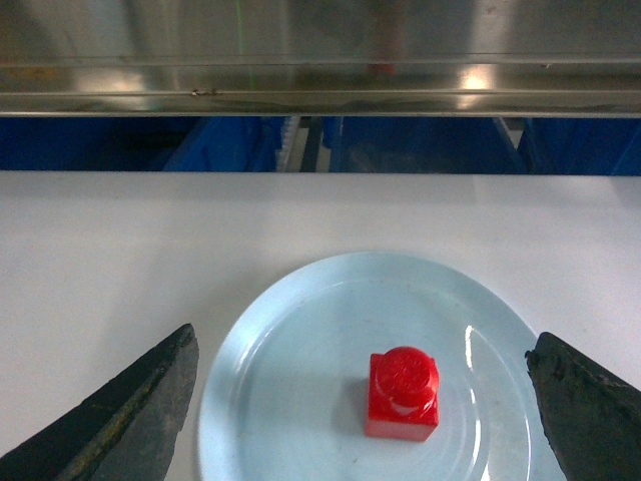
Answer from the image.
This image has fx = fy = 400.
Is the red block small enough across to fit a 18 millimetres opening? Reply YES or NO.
NO.
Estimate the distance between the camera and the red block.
176 millimetres.
